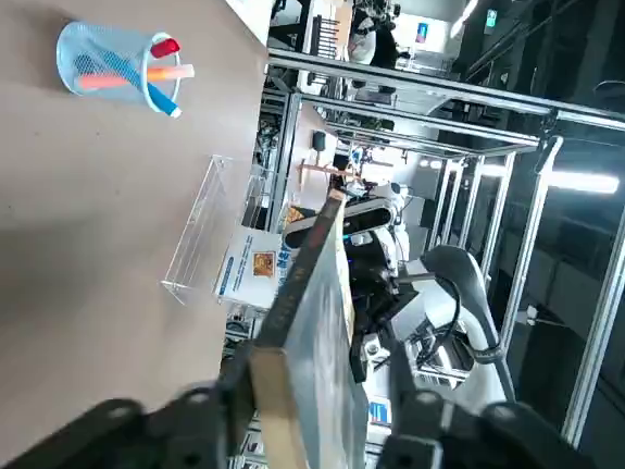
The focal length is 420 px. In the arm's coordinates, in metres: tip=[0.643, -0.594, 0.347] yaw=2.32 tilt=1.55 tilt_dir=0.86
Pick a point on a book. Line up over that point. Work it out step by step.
Book: pixel (316, 336)
Going straight down, the gripper lands at: (318, 357)
Gap right in the image ≈ 0.006 m
Gap up in the image ≈ -0.003 m
Image right, in the arm's axes = (cos(yaw), sin(yaw)) = (cos(2.32), sin(2.32)) = (-0.681, 0.732)
Image up, in the arm's axes = (-sin(yaw), cos(yaw)) = (-0.732, -0.681)
Move = gap right * image right + gap up * image up = 0.006 * (-0.681, 0.732) + (-0.003) * (-0.732, -0.681) = (-0.002, 0.006) m
Target = tip + move = (0.643, -0.594) + (-0.002, 0.006) = (0.641, -0.588) m
Length of the move = sqrt((-0.002)^2 + 0.006^2) = 0.006 m
Already lined up (within 0.02 m)? 0.006 < 0.02, so yes
